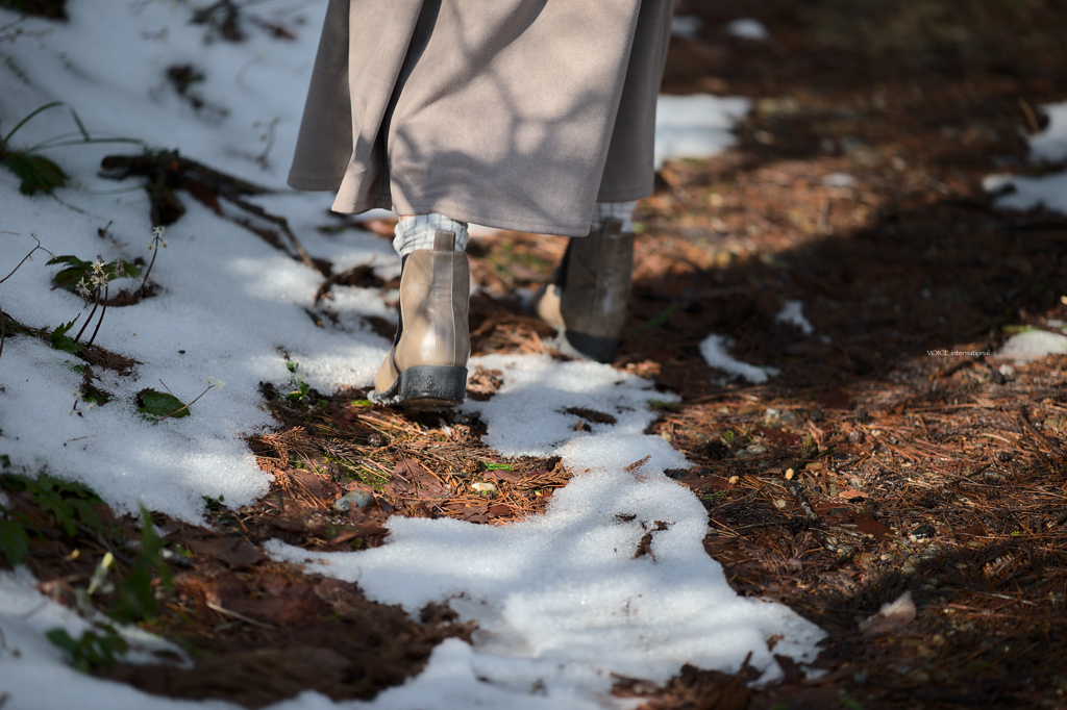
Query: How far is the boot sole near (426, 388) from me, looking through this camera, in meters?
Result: Approx. 0.926 m.
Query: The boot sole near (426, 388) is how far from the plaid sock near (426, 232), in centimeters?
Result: Approx. 16.3 cm.
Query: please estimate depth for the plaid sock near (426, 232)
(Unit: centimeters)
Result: Approx. 94.9 cm.
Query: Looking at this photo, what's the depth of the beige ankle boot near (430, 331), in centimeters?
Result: Approx. 93.9 cm.
